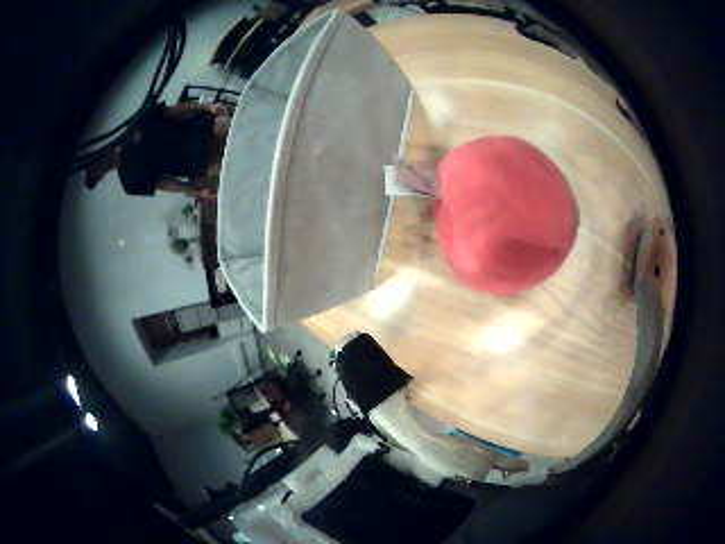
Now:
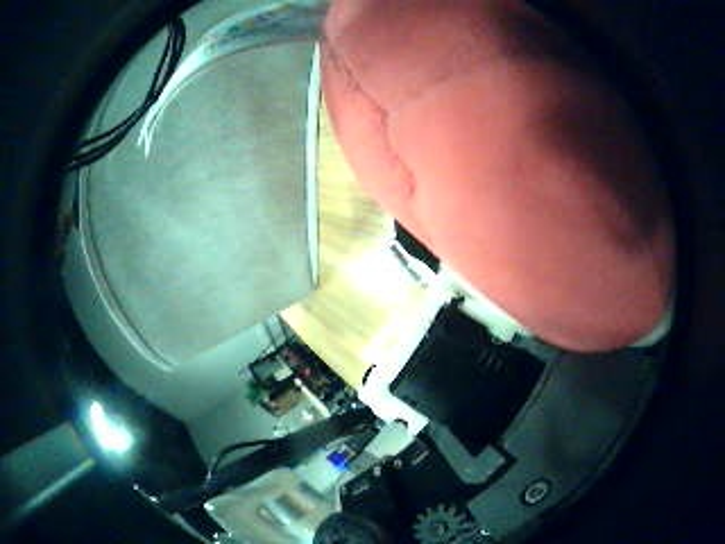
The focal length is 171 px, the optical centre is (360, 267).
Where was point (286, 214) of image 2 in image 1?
[375, 236]
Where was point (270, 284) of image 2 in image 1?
[356, 277]
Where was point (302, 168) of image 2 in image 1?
[386, 213]
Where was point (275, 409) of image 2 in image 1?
[247, 442]
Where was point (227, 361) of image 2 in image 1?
[200, 385]
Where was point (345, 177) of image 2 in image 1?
[412, 222]
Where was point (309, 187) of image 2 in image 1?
[386, 223]
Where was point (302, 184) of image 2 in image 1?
[384, 221]
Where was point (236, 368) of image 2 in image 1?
[209, 394]
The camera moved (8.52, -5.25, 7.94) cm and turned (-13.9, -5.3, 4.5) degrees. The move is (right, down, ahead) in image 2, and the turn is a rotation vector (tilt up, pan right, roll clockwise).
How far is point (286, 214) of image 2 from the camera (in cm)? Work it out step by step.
Same point in image 1: (375, 236)
Lens distortion: small
Corrected for the turn = (375, 236) rotated by (13.9, 5.3, -4.5) degrees = (389, 188)
Disparity in x = 389 - 286 = 103 px
Pixels from centre = 389 - 360 = 29 px
Depth = (focal length · move right - pixels from centre · move ahead) / disparity = (171 · 8.52 - 29 · 7.94) / 103 = (1456.92 - 230.26) / 103 = 1226.66 / 103 = 11.9 cm
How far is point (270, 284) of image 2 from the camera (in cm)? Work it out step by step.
Same point in image 1: (356, 277)
Lens distortion: small
Corrected for the turn = (356, 277) rotated by (13.9, 5.3, -4.5) degrees = (371, 235)
Disparity in x = 371 - 270 = 101 px
Pixels from centre = 371 - 360 = 11 px
Depth = (focal length · move right - pixels from centre · move ahead) / disparity = (171 · 8.52 - 11 · 7.94) / 101 = (1456.92 - 87.34) / 101 = 1369.58 / 101 = 13.6 cm
